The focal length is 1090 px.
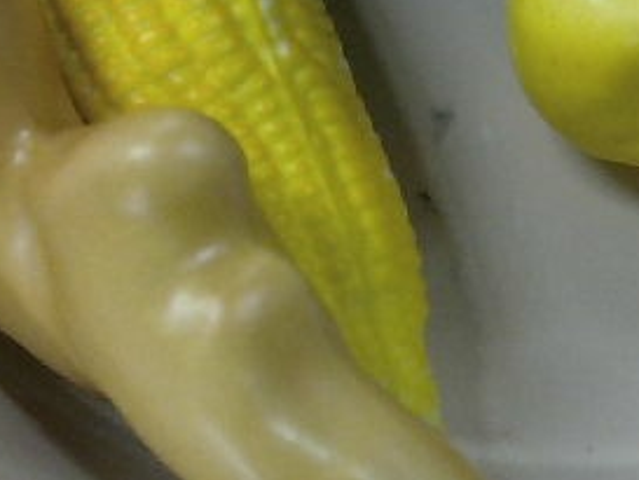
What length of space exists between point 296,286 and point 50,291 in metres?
0.034

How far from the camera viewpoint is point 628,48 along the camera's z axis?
0.163 meters

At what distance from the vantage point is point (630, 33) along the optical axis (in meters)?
0.162

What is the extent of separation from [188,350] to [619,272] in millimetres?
98

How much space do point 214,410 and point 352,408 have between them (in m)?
0.018

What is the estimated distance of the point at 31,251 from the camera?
152 millimetres

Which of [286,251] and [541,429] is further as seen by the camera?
[541,429]

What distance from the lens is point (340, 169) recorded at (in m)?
0.167

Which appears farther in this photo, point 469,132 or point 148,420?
point 469,132

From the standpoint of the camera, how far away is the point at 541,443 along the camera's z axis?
0.198 m

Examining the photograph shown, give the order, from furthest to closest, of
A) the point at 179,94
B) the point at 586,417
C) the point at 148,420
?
1. the point at 586,417
2. the point at 179,94
3. the point at 148,420

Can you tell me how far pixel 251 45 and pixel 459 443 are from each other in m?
0.083

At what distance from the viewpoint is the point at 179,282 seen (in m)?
0.141

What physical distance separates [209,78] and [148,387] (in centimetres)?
5.0

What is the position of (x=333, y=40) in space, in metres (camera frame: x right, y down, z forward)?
(0.002, -0.032, 0.177)

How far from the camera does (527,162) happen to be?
0.688 feet

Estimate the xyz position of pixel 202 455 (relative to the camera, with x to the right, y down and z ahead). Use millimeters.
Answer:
(-15, 27, 140)

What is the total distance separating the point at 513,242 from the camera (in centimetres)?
20.8

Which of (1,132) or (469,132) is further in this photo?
(469,132)

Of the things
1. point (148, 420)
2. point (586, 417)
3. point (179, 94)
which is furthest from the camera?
point (586, 417)

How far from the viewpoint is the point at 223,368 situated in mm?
138

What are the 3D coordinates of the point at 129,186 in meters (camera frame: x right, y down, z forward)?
(-0.024, -0.007, 0.141)

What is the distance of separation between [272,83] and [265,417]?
0.054 m
